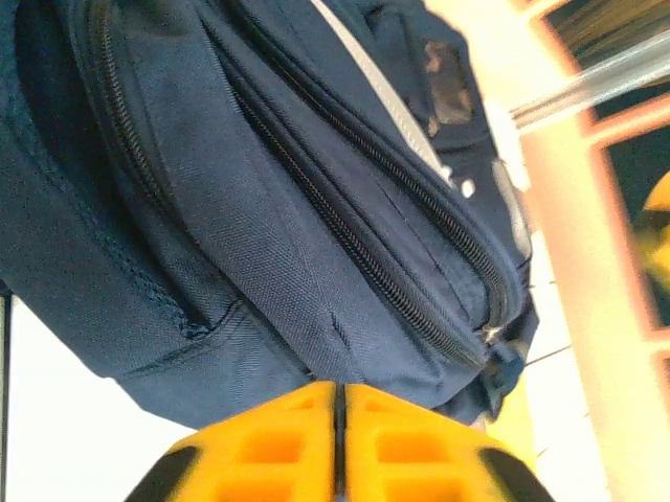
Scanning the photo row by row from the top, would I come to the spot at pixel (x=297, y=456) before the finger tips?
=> No.
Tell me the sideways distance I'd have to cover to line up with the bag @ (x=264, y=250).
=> Left: 2.2 cm.
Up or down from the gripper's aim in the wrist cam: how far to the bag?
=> Up: 1.8 cm.
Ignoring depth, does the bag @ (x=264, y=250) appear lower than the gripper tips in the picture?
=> No.
